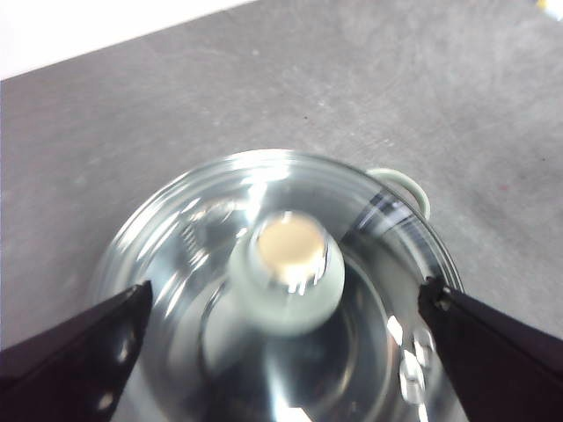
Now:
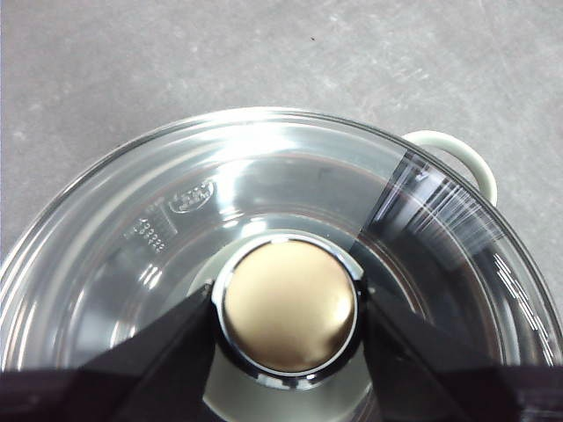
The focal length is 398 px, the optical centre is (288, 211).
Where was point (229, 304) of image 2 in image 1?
moved
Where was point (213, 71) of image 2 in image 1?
[230, 139]
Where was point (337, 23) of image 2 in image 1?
[324, 107]
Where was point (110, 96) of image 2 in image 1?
[151, 155]
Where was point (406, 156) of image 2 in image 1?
[369, 183]
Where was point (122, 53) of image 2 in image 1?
[162, 125]
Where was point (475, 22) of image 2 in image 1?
[429, 107]
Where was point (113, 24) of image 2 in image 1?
[155, 105]
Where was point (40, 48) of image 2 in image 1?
[99, 120]
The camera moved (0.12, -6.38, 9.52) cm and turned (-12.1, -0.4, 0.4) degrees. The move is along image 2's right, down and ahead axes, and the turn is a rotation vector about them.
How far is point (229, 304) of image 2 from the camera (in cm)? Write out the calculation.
In image 1: it moved, so can't triangulate
Depth by eye ≈ 10.7 cm
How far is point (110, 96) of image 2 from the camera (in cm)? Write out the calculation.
In image 1: (151, 155)
Lens distortion: small
Without the rotation = (151, 155) rotated by (12.1, 0.4, -0.4) degrees = (146, 67)
Disparity in x = 146 − 110 = 36 px
Pixels from centre = 146 − 288 = -142 px
Depth = (focal length × move right − pixels from centre × move ahead) / disparity = (398 × 0.12 − (-142) × 9.52) / 36 = (47.76 − (-1351.84)) / 36 = 1399.6 / 36 = 38.9 cm
